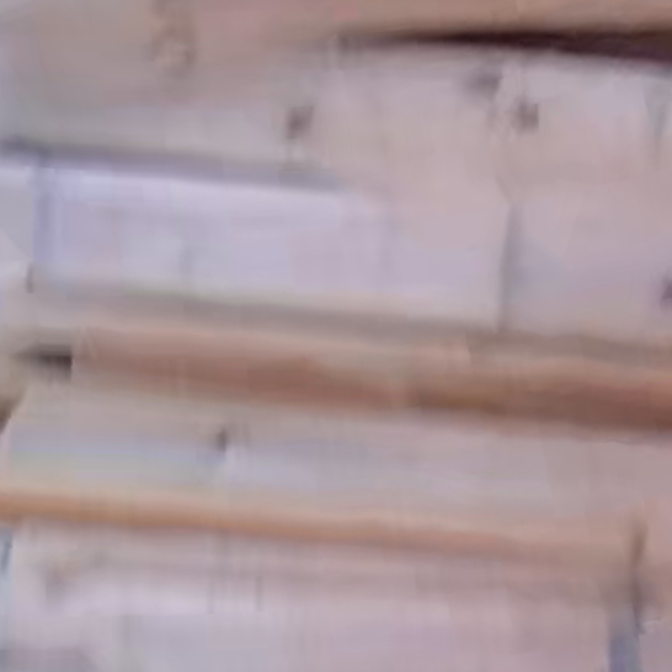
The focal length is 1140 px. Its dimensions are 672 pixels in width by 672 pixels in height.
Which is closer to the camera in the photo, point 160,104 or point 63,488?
point 63,488

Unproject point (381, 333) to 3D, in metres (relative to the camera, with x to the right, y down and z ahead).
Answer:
(0.027, -0.002, 0.668)

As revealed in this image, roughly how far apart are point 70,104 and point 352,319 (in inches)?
8.61

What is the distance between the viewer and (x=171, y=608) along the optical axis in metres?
0.521

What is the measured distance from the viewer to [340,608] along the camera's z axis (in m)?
0.516

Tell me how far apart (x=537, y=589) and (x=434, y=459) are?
0.108 meters

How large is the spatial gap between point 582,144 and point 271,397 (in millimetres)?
227

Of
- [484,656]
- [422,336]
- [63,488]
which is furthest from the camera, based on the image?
[422,336]

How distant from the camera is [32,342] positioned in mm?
682

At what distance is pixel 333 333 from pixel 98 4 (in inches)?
9.48

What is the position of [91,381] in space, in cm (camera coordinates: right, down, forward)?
(-14.1, 2.6, 67.6)

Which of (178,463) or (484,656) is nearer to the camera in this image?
(484,656)

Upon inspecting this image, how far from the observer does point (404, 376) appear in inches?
25.68

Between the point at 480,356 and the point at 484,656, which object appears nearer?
the point at 484,656

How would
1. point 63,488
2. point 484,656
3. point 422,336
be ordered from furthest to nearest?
point 422,336 > point 63,488 > point 484,656

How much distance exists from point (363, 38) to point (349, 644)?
0.344 metres

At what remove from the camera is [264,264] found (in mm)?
674

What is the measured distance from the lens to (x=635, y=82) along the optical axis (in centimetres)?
62.0

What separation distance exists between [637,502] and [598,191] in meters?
0.171

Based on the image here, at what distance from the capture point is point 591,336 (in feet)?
2.130

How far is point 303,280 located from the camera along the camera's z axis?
2.200ft

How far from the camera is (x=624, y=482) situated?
57.7cm

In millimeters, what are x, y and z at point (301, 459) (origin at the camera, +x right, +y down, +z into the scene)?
(-17, 63, 598)
